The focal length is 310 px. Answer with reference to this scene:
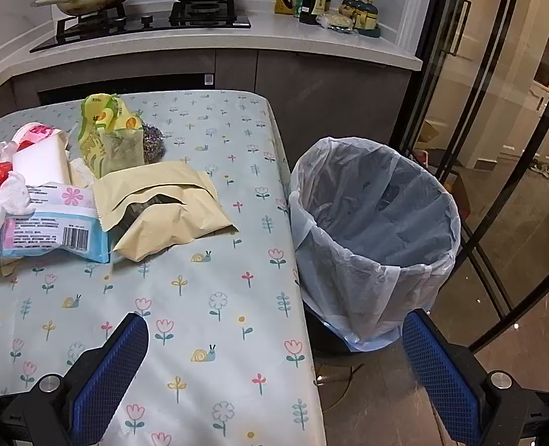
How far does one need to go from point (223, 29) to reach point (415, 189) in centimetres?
70.2

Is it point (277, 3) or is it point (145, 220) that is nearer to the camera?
point (145, 220)

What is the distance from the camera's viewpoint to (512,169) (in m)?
0.596

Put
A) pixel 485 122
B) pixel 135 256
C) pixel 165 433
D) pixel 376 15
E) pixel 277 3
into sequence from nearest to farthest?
pixel 165 433
pixel 135 256
pixel 485 122
pixel 376 15
pixel 277 3

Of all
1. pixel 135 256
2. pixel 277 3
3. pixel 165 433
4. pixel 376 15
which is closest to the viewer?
pixel 165 433

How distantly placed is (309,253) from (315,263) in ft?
0.042

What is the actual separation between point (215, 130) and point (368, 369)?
2.919ft

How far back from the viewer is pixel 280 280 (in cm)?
28.6

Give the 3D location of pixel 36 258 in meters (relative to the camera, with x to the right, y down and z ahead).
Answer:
(-0.257, 0.037, 0.268)

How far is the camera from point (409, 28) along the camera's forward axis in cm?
83.3

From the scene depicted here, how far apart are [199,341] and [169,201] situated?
0.445ft

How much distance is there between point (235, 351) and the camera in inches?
9.18

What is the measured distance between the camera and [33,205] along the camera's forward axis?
0.249m

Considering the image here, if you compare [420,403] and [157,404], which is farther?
[420,403]

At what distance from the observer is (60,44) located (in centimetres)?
71.0

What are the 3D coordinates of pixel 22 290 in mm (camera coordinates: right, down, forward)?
(-257, 67, 238)

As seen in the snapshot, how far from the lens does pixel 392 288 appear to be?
31.5cm

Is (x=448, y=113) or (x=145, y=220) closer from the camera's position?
(x=145, y=220)

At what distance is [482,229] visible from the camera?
712 millimetres

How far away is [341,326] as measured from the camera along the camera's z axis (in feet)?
1.219

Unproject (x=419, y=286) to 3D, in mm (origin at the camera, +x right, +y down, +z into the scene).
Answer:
(167, 73, 331)

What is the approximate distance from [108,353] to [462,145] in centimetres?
96.2

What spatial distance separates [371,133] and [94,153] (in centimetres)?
91.9
